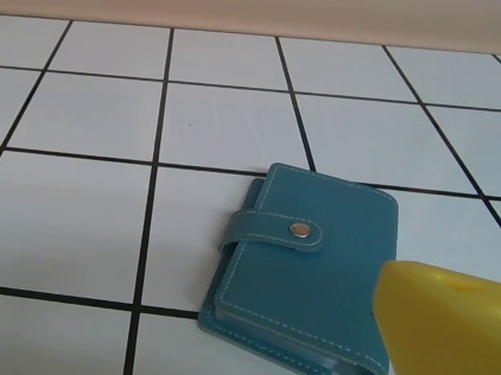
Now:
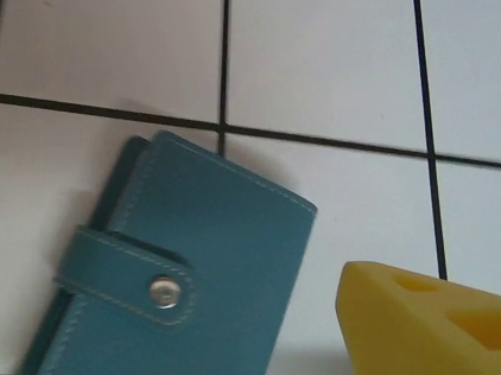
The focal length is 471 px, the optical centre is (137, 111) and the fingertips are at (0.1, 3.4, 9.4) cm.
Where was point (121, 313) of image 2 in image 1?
[274, 246]
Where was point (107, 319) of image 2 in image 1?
[264, 251]
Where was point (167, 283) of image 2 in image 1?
[302, 224]
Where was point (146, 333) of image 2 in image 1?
[293, 256]
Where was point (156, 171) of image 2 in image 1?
[276, 181]
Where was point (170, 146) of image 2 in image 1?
[282, 170]
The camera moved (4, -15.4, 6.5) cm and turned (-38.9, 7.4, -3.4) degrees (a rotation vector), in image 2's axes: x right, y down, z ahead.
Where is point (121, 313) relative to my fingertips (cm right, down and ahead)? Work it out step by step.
In image 1: (274, 246)
Lens distortion: small
Without the rotation = (274, 246) rotated by (38.9, -7.4, 3.4) degrees = (213, -81)
Shift in y = -81 - 313 = -394 px
Pixels from centre = -81 - 111 = -192 px
Depth = (focal length * move down - pixels from centre * move ahead) / shift = (471 * (-15.4) - (-192) * 6.5) / (-394) = (-7253.4 - (-1248)) / (-394) = -6005.4 / (-394) = 15.2 cm
Right of the camera = (x - centre x) * depth / focal length = (121 - 137) * 15.2 / 471 = -0.5 cm
Down from the camera = (y - centre y) * depth / focal length = (313 - 111) * 15.2 / 471 = 6.5 cm
Offset = (right, down, depth) - fingertips = (-0.5, 6.5, 15.2) - (0.1, 3.4, 9.4) = (-0.6, 3.1, 5.8) cm
Is that point where the fingertips would close? no
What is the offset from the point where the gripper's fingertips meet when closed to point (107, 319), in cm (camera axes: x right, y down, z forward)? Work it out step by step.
In image 1: (264, 251)
Lens distortion: small
Without the rotation = (264, 251) rotated by (38.9, -7.4, 3.4) degrees = (203, -76)
Shift in y = -76 - 319 = -395 px
Pixels from centre = -76 - 111 = -187 px
Depth = (focal length * move down - pixels from centre * move ahead) / shift = (471 * (-15.4) - (-187) * 6.5) / (-395) = (-7253.4 - (-1215.5)) / (-395) = -6037.9 / (-395) = 15.3 cm
Right of the camera = (x - centre x) * depth / focal length = (107 - 137) * 15.3 / 471 = -1.0 cm
Down from the camera = (y - centre y) * depth / focal length = (319 - 111) * 15.3 / 471 = 6.8 cm
Offset = (right, down, depth) - fingertips = (-1.0, 6.8, 15.3) - (0.1, 3.4, 9.4) = (-1.1, 3.4, 5.9) cm
Is that point where the fingertips would close? no
